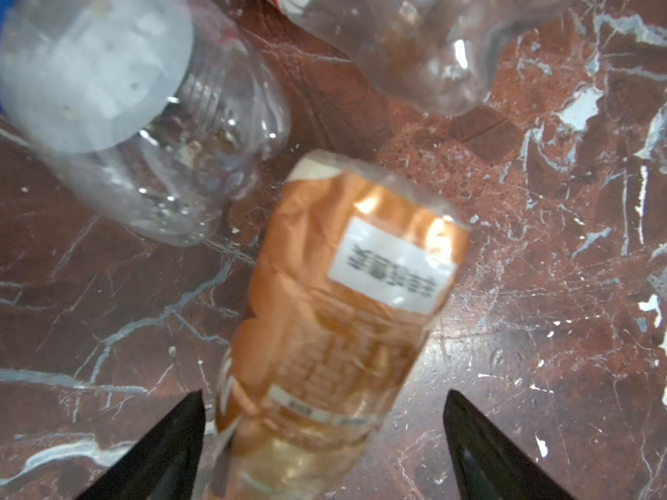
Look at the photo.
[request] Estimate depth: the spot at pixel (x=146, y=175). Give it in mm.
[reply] Maybe 61 millimetres.
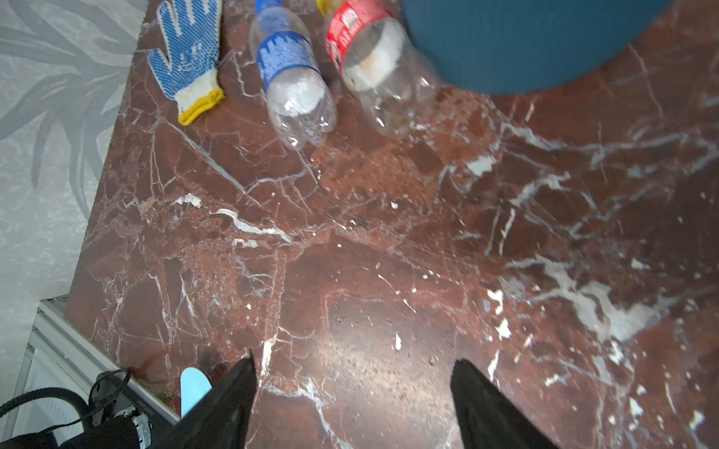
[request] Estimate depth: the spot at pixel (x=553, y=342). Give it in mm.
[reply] Maybe 183 millimetres.
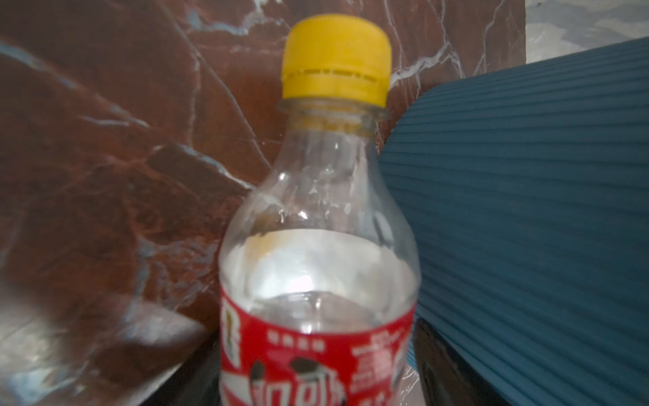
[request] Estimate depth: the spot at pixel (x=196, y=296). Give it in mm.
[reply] Maybe 84 millimetres.
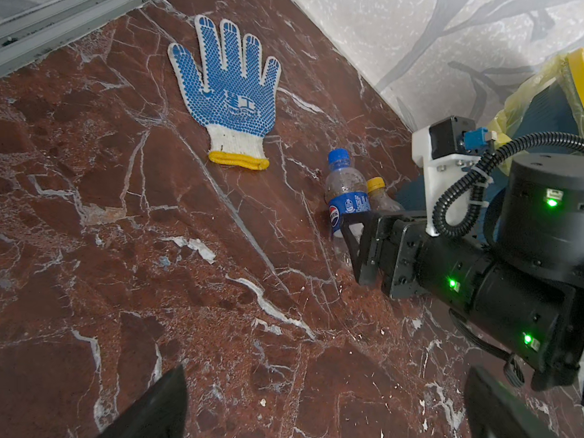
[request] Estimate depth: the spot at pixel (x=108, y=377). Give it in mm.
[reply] Maybe 273 millimetres.
